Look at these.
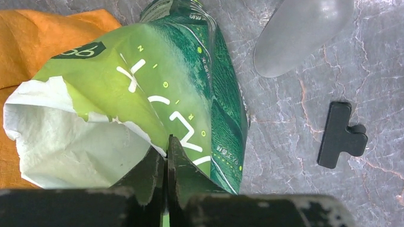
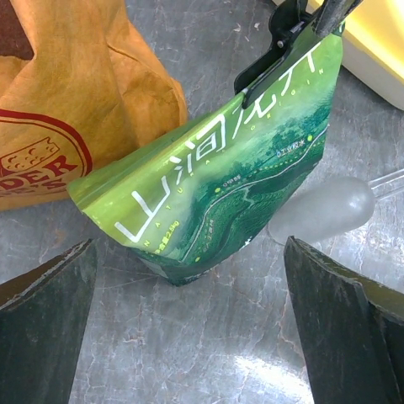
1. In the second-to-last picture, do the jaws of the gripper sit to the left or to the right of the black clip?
Left
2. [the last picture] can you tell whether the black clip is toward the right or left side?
Right
